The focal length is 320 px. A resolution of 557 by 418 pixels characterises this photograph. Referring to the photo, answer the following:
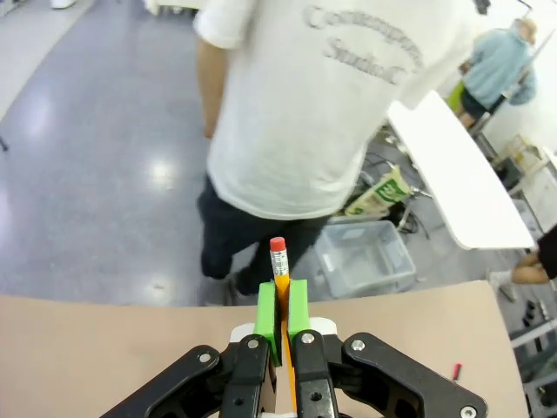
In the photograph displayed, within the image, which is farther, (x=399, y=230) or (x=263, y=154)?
(x=399, y=230)

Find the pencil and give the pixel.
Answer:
(278, 266)

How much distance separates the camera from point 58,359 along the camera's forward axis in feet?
1.086

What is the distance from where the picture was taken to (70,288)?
1.172m

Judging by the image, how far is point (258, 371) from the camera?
9.0 cm

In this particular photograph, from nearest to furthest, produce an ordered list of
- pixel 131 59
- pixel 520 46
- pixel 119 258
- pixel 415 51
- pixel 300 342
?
pixel 300 342 → pixel 415 51 → pixel 119 258 → pixel 520 46 → pixel 131 59

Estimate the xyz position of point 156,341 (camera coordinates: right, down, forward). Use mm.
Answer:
(-183, 184, 408)

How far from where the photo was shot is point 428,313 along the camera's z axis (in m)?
0.618

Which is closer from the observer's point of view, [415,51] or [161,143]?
[415,51]

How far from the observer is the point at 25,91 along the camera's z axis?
65.57 inches

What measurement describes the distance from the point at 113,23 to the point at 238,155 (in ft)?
10.380

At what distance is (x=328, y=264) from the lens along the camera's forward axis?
165.8cm

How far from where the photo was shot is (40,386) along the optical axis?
0.970ft

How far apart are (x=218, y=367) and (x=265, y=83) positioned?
0.476m

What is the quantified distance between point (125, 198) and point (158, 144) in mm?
468

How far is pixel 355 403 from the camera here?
1.482 ft

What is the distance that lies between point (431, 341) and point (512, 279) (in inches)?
89.70

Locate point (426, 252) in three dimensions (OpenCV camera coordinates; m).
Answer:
(1.059, 0.278, 2.169)
